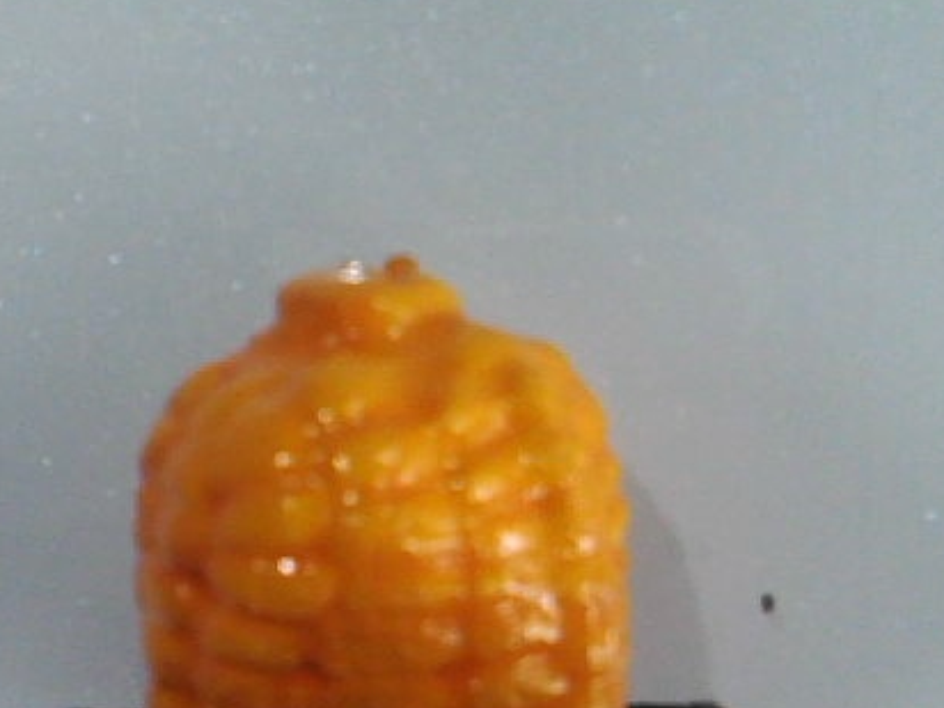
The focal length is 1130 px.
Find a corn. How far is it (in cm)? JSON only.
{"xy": [379, 523], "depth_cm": 7.8}
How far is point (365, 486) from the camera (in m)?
0.08
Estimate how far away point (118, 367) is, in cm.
12.5
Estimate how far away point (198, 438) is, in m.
0.08
